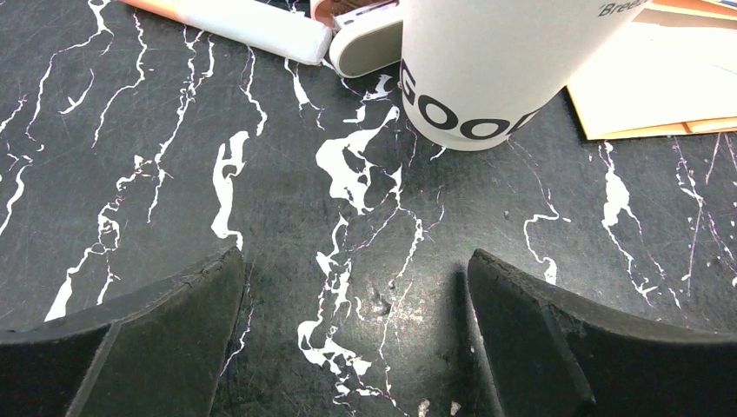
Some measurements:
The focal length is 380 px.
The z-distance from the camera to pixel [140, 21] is 199 mm.
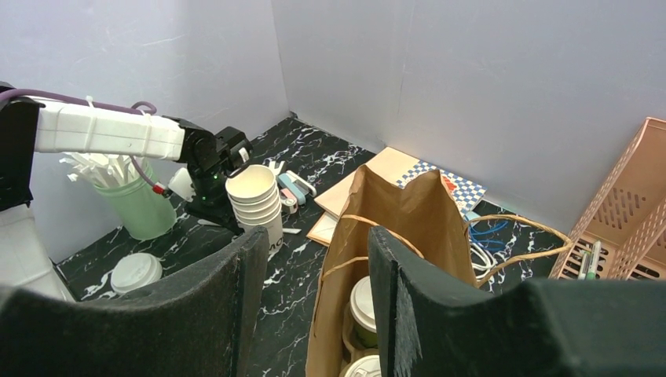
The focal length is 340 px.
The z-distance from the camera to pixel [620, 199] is 607 mm.
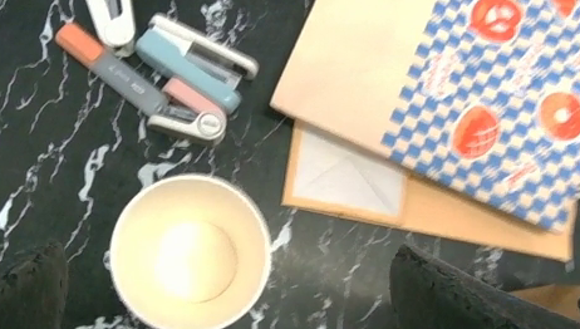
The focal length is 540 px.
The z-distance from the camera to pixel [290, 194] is 484 mm.
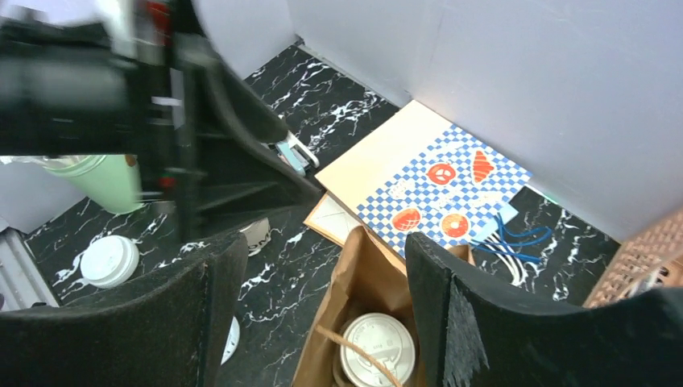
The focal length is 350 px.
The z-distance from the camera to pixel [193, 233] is 179 mm.
